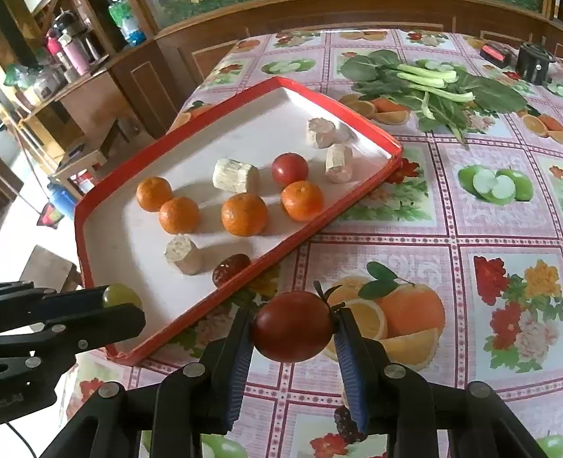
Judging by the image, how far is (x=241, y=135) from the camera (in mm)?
313

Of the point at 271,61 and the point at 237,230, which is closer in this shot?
the point at 237,230

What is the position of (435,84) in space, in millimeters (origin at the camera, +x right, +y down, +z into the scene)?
(184, -177, 282)

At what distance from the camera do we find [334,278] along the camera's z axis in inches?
8.19

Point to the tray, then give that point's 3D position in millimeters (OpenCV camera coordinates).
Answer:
(273, 252), at (-5, 16, 195)

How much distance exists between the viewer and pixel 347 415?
0.471 feet

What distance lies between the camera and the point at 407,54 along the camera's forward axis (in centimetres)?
37.0

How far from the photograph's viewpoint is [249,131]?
314 mm

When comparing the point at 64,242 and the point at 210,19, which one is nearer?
the point at 210,19

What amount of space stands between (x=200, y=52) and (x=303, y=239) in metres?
1.24

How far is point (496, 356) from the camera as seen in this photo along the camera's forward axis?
14.4 centimetres

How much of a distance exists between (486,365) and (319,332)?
0.468 feet

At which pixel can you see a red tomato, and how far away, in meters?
[293, 327], 0.102 meters

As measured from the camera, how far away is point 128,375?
7.53 inches

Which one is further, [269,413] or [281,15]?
[281,15]

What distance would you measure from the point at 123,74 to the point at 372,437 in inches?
56.46

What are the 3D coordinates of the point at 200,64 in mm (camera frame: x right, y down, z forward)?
(-372, -752, 1132)

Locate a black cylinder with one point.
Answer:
(534, 62)

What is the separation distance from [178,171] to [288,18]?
1.01 m

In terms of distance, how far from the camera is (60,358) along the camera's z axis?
0.08 metres
